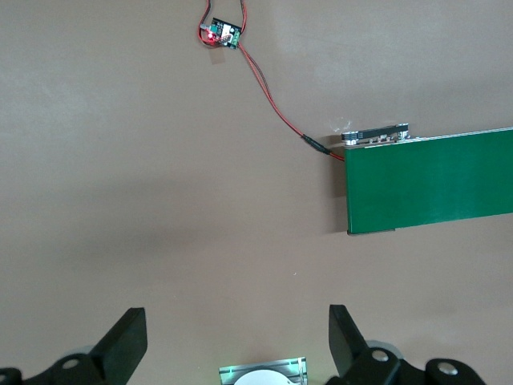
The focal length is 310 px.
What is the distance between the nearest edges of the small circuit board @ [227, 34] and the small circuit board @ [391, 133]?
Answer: About 22.2 cm.
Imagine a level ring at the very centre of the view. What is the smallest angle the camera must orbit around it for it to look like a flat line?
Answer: About 75 degrees.
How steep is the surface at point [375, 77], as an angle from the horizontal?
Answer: About 0 degrees.
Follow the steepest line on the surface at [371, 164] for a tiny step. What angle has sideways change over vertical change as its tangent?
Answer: About 88 degrees.
